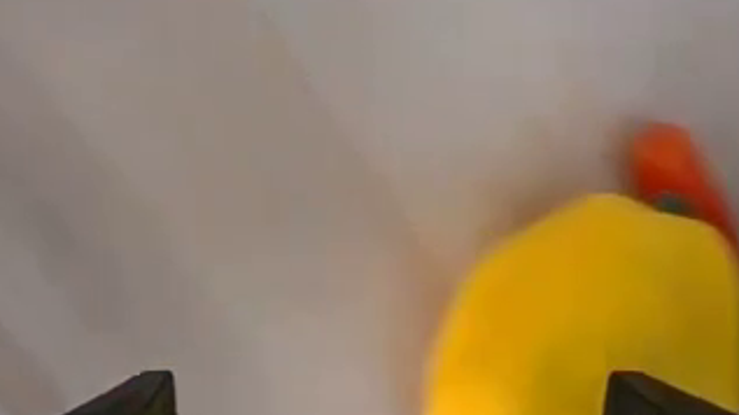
(1) Could you estimate how far pixel (43, 124) is from the camera?
(A) 6.3 centimeters
(B) 9.4 centimeters
(C) 4.2 centimeters
(D) 14.0 centimeters
Solution: (D) 14.0 centimeters
(2) Tell me how far into the scene the yellow oval fruit at (583, 413) sits, measured from the camera.
(A) 7.5 centimeters
(B) 13.0 centimeters
Solution: (B) 13.0 centimeters
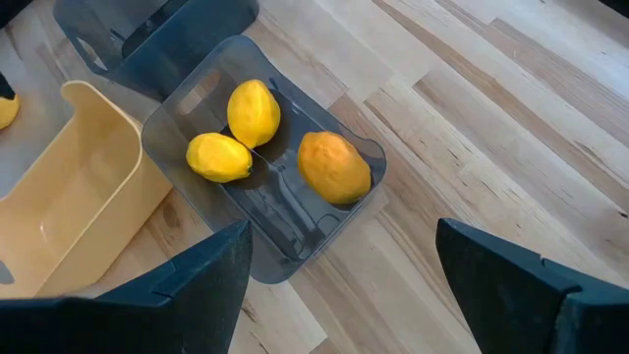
(3) Could you estimate how far pixel (318, 95) is from the camera?
(A) 35.2 centimeters
(B) 64.1 centimeters
Solution: (A) 35.2 centimeters
(4) Tell me how far into the scene pixel (574, 21) sits, measured from the camera.
(A) 15.5 centimeters
(B) 30.9 centimeters
Solution: (B) 30.9 centimeters
